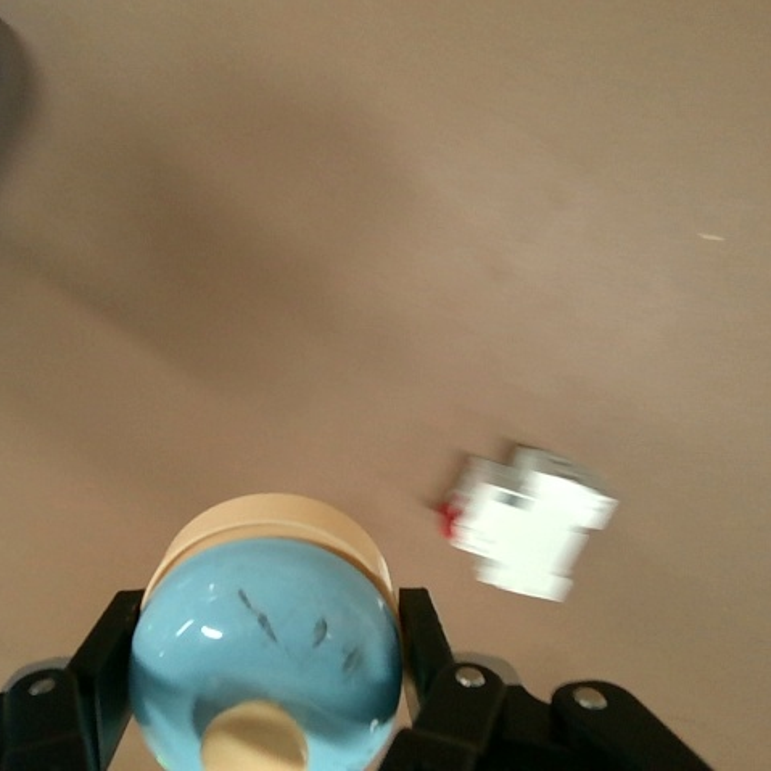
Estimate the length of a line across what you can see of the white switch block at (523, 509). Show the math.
Real size ≈ 8.5 cm
Endpoints: (482, 582), (555, 455)
Size in pixels = √((555 − 482)² + (582 − 455)²) = 146 px
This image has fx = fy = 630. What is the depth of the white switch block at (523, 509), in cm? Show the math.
Distance = focal length × real size / size in pixels = 630 × 8.5 / 146 = 36.7 cm
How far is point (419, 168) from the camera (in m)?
0.33
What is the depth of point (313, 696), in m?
0.12
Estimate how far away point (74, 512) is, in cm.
41.5
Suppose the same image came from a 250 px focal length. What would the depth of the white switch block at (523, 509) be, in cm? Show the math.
Distance = focal length × real size / size in pixels = 250 × 8.5 / 146 = 14.6 cm
